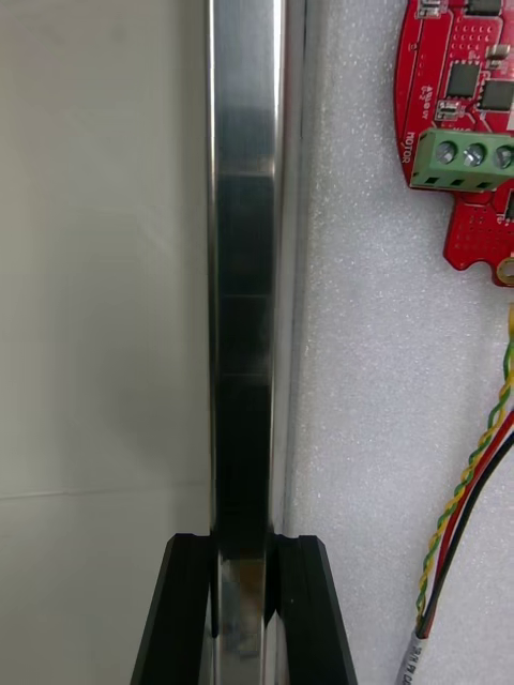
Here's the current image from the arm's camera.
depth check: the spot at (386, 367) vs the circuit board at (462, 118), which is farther the spot at (386, 367)
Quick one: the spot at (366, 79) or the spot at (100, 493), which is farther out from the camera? the spot at (100, 493)
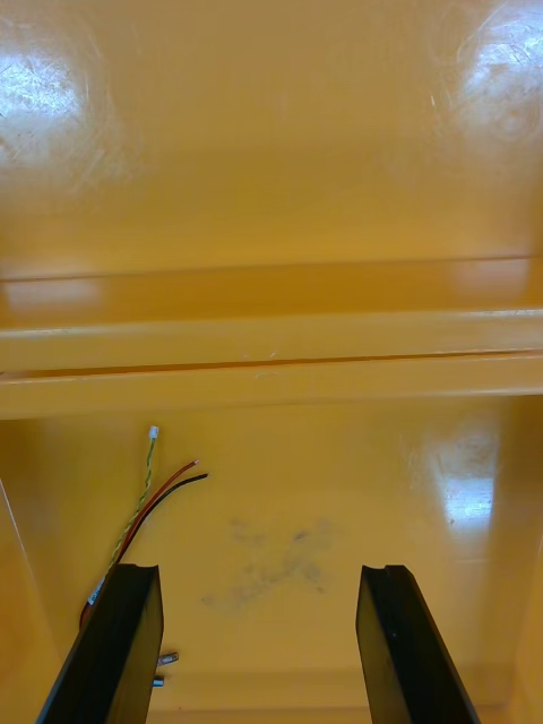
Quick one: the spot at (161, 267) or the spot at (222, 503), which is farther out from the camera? the spot at (222, 503)
